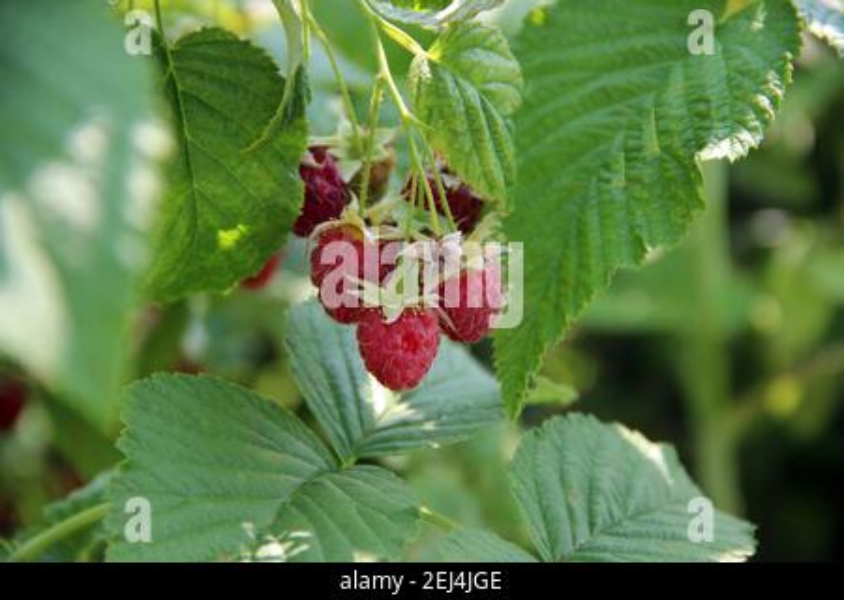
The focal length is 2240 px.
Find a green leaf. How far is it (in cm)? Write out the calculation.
Location: (242, 480)
Endpoints: (119, 447), (415, 525)
Size in pixels = √((415 - 119)² + (525 - 447)²) = 306 px
True size ≈ 6.7 cm
Depth = focal length × true size / size in pixels = 2240 × 6.7 / 306 = 49.0 cm
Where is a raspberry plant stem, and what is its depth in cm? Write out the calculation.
Location: (338, 77)
Endpoints: (310, 14), (362, 145)
Size in pixels = √((362 - 310)² + (145 - 14)²) = 141 px
True size ≈ 3.0 cm
Depth = focal length × true size / size in pixels = 2240 × 3.0 / 141 = 47.7 cm
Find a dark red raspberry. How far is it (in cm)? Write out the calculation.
Location: (347, 270)
Endpoints: (332, 317), (361, 231)
Size in pixels = √((361 - 332)² + (317 - 231)²) = 91 px
True size ≈ 2.0 cm
Depth = focal length × true size / size in pixels = 2240 × 2.0 / 91 = 49.2 cm
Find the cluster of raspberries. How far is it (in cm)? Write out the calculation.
Location: (377, 265)
Endpoints: (301, 165), (460, 342)
Size in pixels = √((460 - 301)² + (342 - 165)²) = 238 px
True size ≈ 5.3 cm
Depth = focal length × true size / size in pixels = 2240 × 5.3 / 238 = 49.9 cm
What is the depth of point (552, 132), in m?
0.521
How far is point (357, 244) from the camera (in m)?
0.499
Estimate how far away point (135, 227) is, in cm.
36.7
